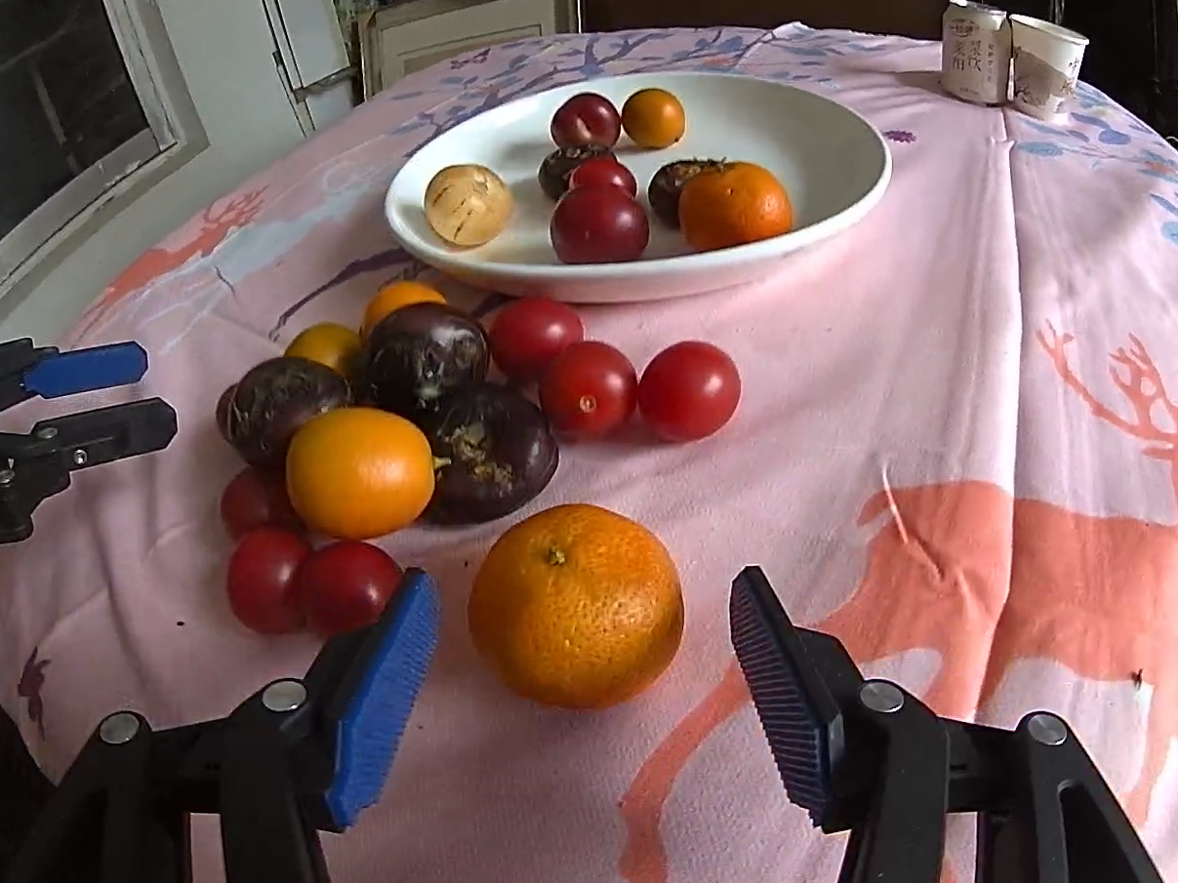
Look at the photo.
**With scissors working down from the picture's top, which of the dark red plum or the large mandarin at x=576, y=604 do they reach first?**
The dark red plum.

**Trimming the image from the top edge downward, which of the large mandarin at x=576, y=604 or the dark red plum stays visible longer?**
The large mandarin.

